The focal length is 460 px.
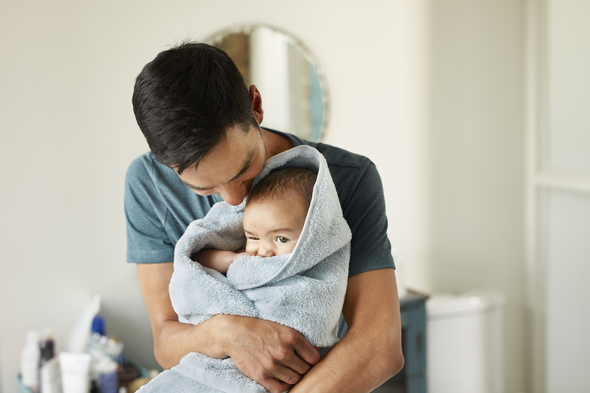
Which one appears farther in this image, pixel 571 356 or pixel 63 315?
pixel 571 356

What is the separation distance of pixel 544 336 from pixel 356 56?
5.82 ft

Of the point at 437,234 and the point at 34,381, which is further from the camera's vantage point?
the point at 437,234

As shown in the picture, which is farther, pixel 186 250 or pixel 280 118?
pixel 280 118

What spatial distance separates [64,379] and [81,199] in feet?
2.11

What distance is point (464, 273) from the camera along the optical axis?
246 centimetres

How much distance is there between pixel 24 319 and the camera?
1.73 metres

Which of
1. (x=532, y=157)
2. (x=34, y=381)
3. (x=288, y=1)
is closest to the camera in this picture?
(x=34, y=381)

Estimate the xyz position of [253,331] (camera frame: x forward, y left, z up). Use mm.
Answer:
(745, 66, -216)

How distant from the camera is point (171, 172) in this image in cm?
94

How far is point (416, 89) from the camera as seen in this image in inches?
88.4

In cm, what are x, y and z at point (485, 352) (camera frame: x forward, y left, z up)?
(218, -90, -73)

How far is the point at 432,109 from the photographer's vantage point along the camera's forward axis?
2277 mm

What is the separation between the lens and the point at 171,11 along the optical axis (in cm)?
184

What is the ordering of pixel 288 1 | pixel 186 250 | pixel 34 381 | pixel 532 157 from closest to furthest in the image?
pixel 186 250, pixel 34 381, pixel 288 1, pixel 532 157

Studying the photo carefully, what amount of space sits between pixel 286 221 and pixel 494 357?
1866 mm

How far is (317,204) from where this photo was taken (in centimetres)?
77

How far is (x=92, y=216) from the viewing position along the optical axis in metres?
1.79

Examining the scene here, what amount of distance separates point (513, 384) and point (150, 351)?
1990 millimetres

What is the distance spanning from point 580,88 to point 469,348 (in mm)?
1308

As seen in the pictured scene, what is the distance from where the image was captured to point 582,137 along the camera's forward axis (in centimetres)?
216

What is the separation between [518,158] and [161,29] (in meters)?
1.90

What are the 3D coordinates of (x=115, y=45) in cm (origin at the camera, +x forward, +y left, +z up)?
(176, 69, 58)
